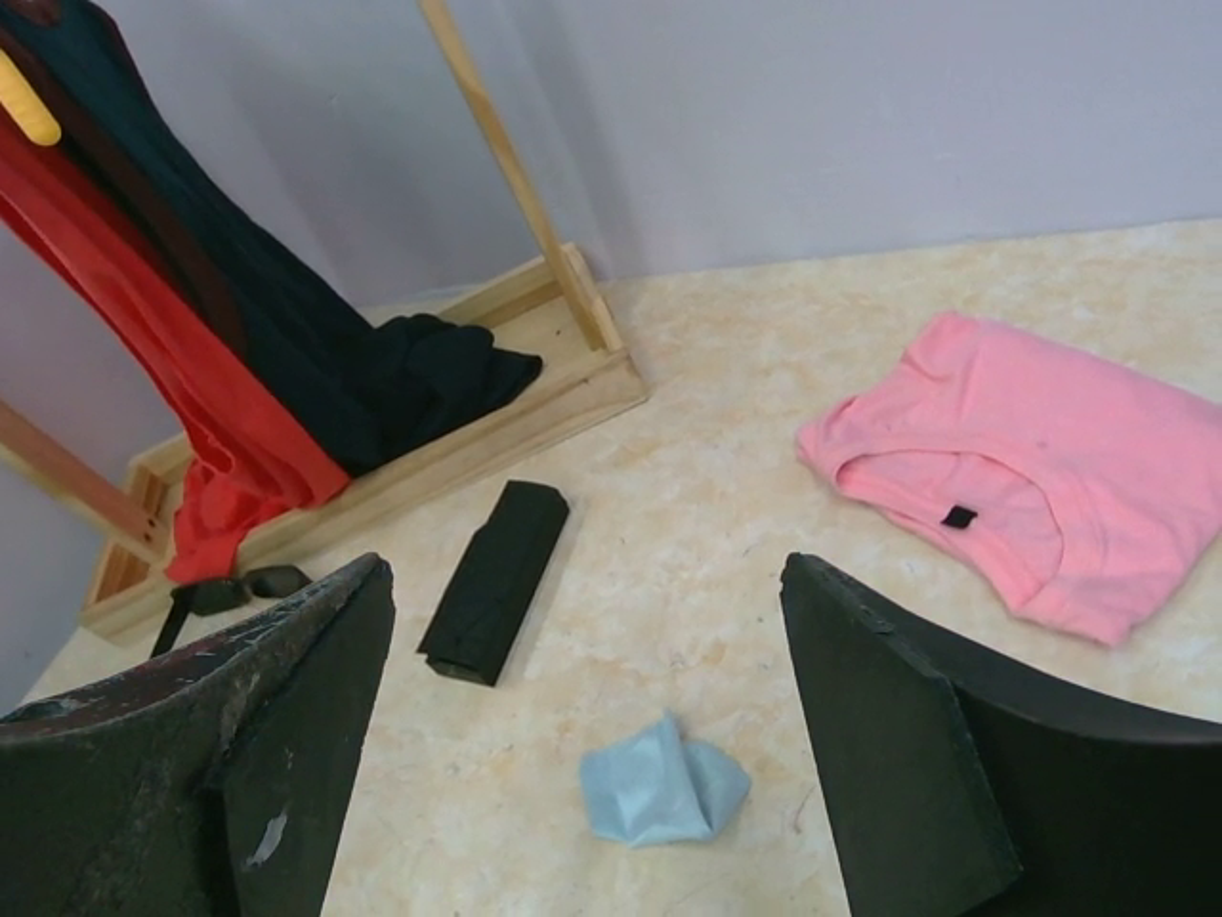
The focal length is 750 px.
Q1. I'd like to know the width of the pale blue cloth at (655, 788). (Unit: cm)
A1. Close to 9.0 centimeters.

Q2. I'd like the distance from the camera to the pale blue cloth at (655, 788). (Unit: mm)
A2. I'd say 451 millimeters.

